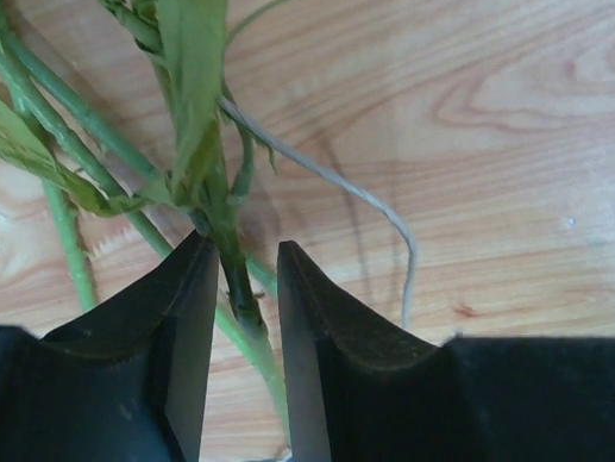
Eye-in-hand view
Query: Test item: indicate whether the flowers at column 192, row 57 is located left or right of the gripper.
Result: left
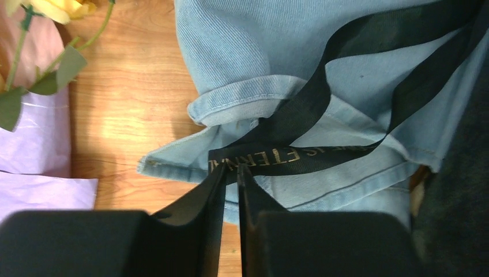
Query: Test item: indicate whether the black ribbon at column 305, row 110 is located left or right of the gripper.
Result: right
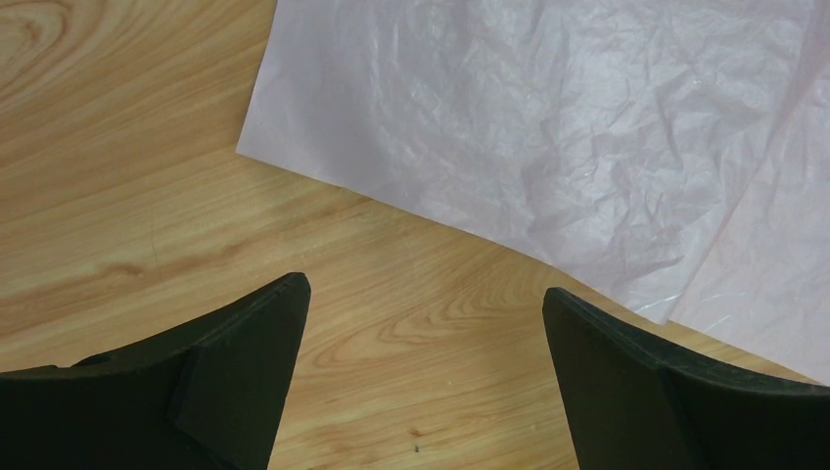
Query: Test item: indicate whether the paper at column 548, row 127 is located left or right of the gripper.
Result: right
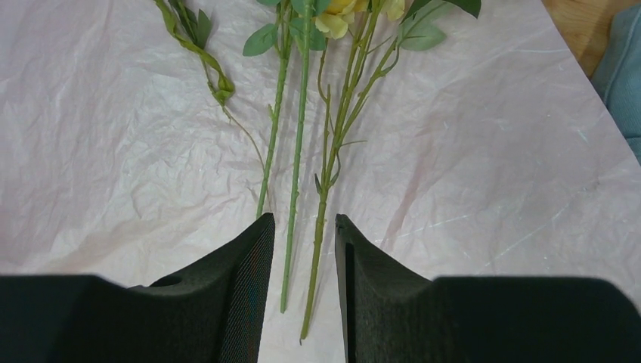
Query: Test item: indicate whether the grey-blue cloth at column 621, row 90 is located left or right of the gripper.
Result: right
